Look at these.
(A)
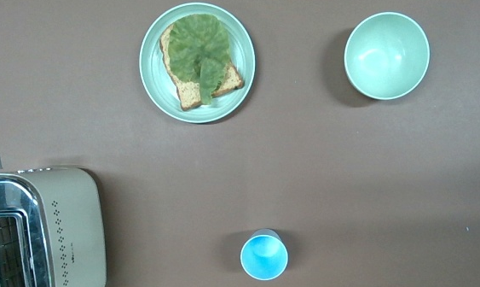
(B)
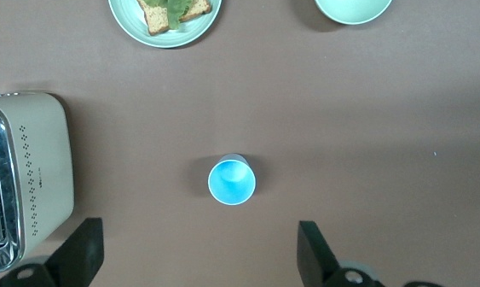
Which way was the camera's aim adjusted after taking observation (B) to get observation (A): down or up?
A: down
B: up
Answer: B
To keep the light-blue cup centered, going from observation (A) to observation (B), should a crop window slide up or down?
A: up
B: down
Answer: A
